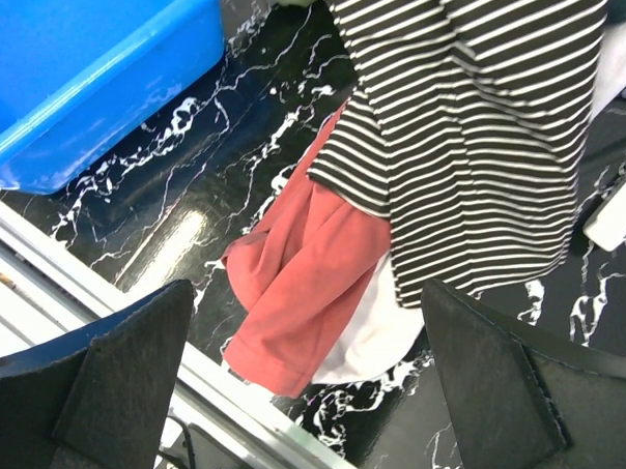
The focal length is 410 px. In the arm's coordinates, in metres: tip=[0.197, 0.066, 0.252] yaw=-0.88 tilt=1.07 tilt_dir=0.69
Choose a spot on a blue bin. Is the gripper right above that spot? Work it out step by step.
Blue bin: at (45, 104)
Spot straight below the gripper: (313, 303)
Error right in the picture ~ -0.192 m
Error up in the picture ~ 0.142 m
Picture right, in the arm's axes = (cos(yaw), sin(yaw)) = (cos(-0.88), sin(-0.88)) = (0.637, -0.771)
Picture up, in the arm's axes = (-sin(yaw), cos(yaw)) = (0.771, 0.637)
Move = error right * picture right + error up * picture up = -0.192 * (0.637, -0.771) + 0.142 * (0.771, 0.637) = (-0.013, 0.238) m
New position = tip + move = (0.197, 0.066) + (-0.013, 0.238) = (0.184, 0.304) m
Length of the move = sqrt((-0.013)**2 + 0.238**2) = 0.238 m
Lined up (within 0.02 m)? 0.238 >= 0.02, so no
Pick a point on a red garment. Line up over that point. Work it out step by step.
Red garment: at (301, 271)
Spot straight below the gripper: (313, 303)
Error right in the picture ~ -0.010 m
Error up in the picture ~ 0.027 m
Picture right, in the arm's axes = (cos(yaw), sin(yaw)) = (cos(-0.88), sin(-0.88)) = (0.637, -0.771)
Picture up, in the arm's axes = (-sin(yaw), cos(yaw)) = (0.771, 0.637)
Move = error right * picture right + error up * picture up = -0.010 * (0.637, -0.771) + 0.027 * (0.771, 0.637) = (0.014, 0.025) m
New position = tip + move = (0.197, 0.066) + (0.014, 0.025) = (0.211, 0.091) m
Length of the move = sqrt(0.014**2 + 0.025**2) = 0.029 m
Lined up before the move (within 0.02 m)? 0.029 >= 0.02, so no
